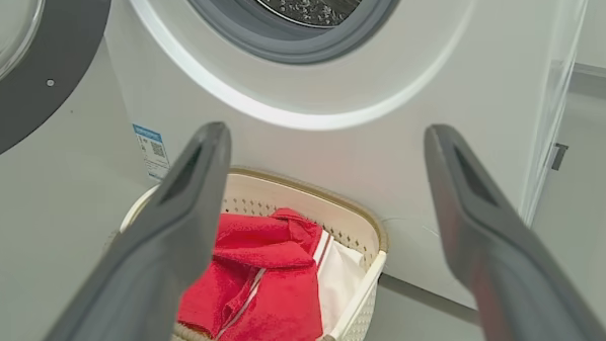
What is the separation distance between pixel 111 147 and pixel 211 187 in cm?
100.9

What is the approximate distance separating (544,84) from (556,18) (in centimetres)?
5.9

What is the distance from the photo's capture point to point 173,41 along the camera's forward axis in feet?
2.14

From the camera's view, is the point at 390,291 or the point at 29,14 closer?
the point at 29,14

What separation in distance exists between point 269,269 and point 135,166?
474mm

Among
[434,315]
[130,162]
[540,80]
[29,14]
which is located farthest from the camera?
[130,162]

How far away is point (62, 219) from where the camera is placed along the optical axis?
0.85 m

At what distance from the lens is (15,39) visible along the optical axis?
523mm

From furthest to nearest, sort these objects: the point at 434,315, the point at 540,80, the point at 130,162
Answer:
the point at 130,162, the point at 434,315, the point at 540,80

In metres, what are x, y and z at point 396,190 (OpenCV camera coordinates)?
(0.106, 0.023, 0.571)

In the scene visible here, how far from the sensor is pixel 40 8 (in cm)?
53.1

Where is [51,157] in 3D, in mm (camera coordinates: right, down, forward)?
(-511, -27, 1014)

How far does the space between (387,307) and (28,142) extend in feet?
2.75

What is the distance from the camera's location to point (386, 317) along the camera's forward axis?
2.121 ft

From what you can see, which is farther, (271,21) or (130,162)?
(130,162)

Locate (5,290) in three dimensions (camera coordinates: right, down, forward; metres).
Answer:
(-0.425, 0.172, 0.723)

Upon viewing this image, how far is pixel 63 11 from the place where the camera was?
1.824 feet

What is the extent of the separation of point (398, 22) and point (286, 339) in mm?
355

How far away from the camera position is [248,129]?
63.7cm

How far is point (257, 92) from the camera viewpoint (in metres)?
0.62

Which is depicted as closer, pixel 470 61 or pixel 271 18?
pixel 470 61

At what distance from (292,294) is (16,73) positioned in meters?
0.39

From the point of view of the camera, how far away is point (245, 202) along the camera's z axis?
2.210 feet
